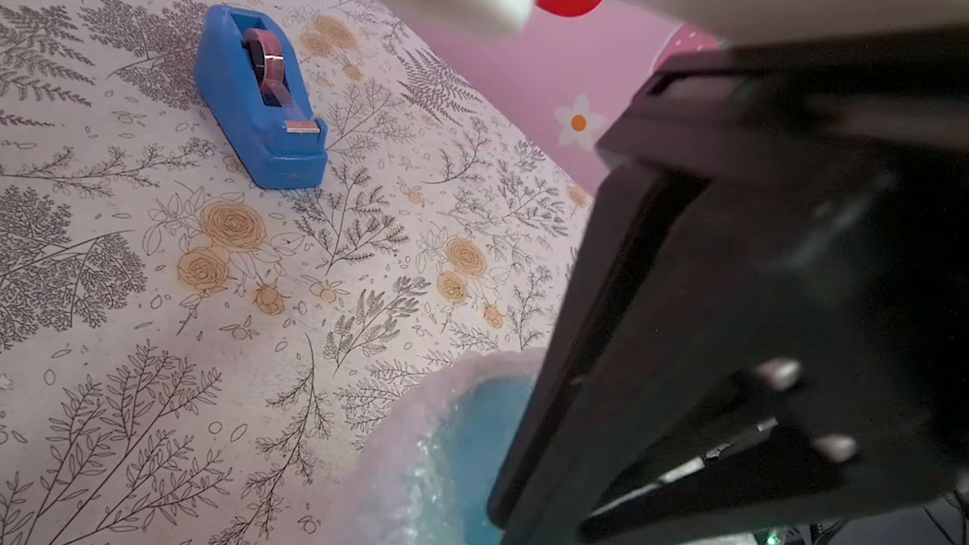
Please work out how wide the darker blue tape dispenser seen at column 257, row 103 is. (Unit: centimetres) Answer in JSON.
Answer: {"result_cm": 6.4}
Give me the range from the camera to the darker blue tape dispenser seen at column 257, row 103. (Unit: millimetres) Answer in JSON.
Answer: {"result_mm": 307}
